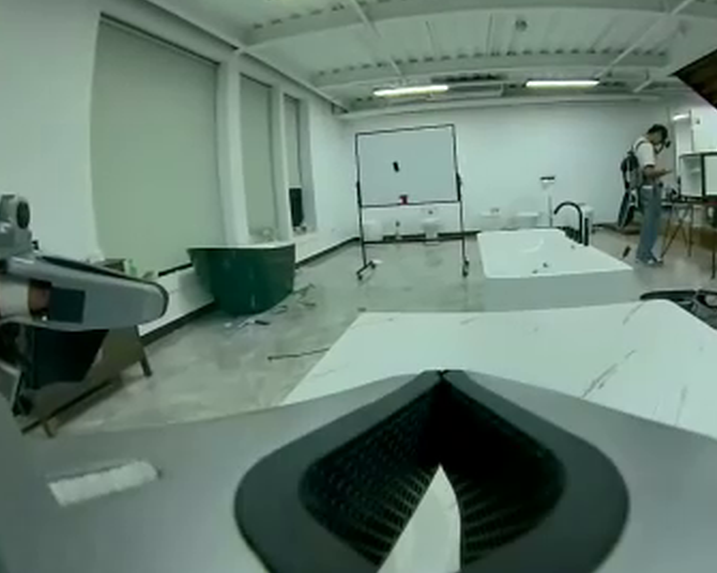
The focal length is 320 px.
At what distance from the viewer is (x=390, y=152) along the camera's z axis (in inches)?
135.86

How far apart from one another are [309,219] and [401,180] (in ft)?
6.222

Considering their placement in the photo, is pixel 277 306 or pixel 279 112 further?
pixel 279 112

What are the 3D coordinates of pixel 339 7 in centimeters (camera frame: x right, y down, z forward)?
(-35.1, -266.6, 248.9)

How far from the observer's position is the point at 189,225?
312.1 centimetres

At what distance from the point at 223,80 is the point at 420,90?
2600 millimetres

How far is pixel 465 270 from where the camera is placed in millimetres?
3491

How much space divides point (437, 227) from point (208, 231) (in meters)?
3.108

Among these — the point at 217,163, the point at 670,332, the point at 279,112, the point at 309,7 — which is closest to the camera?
the point at 670,332

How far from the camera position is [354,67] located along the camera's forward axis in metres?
3.946

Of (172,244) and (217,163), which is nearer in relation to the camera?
(172,244)

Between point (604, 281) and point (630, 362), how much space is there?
4.092ft

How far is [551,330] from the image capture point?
538 millimetres

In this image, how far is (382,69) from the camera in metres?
3.840

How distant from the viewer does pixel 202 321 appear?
3029 millimetres

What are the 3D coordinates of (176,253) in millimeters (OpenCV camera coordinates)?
(-1716, -252, 3009)

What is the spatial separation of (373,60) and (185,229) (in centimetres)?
312.8

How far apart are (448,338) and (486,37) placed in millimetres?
4111

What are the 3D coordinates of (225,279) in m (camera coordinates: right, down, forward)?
(-1.180, -0.041, 2.940)

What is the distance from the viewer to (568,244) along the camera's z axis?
77.15 inches

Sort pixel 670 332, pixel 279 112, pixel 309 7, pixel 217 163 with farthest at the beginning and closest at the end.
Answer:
pixel 279 112, pixel 217 163, pixel 309 7, pixel 670 332

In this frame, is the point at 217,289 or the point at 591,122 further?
the point at 591,122

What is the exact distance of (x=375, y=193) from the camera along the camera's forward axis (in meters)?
3.657
